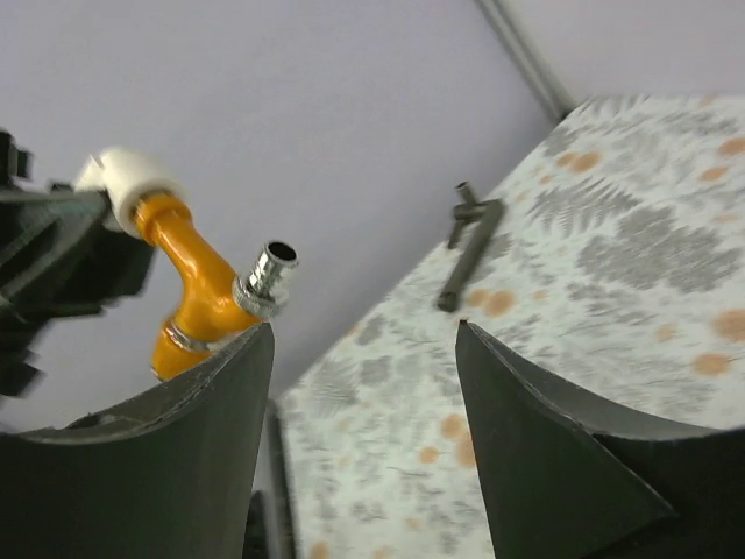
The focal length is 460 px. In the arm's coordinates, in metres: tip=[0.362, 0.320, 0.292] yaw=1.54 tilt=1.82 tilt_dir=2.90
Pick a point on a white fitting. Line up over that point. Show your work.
White fitting: pixel (130, 175)
Going straight down, the gripper lands: below the image
Error right in the image ≈ -0.081 m
Error up in the image ≈ 0.109 m
Image right, in the arm's axes = (cos(yaw), sin(yaw)) = (cos(1.54), sin(1.54)) = (0.031, 1.000)
Image up, in the arm's axes = (-sin(yaw), cos(yaw)) = (-1.000, 0.031)
Move = error right · image right + error up · image up = -0.081 · (0.031, 1.000) + 0.109 · (-1.000, 0.031) = (-0.112, -0.078) m
Goal = tip + move = (0.362, 0.320) + (-0.112, -0.078) = (0.250, 0.242) m
Length of the move = √((-0.112)² + (-0.078)²) = 0.136 m
Lined up before moving (within 0.02 m)? 0.136 ≥ 0.02, so no
